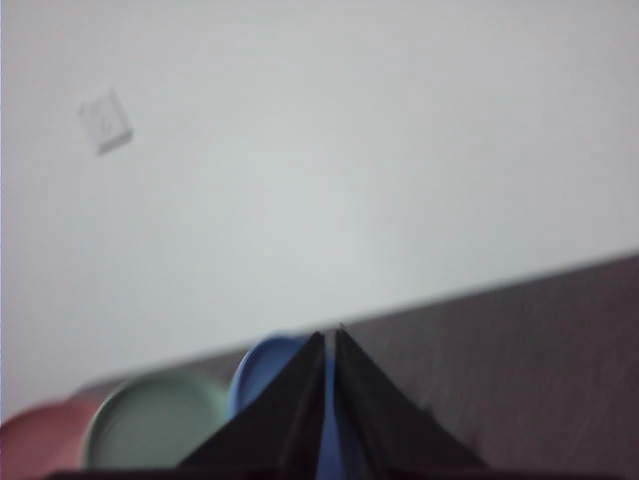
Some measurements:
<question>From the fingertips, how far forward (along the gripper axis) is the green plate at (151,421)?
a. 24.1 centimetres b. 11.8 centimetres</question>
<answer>a.</answer>
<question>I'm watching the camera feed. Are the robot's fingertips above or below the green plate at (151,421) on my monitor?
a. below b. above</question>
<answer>b.</answer>
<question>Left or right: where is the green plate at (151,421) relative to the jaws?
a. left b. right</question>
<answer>a.</answer>
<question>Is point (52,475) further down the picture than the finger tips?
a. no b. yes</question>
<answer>b.</answer>
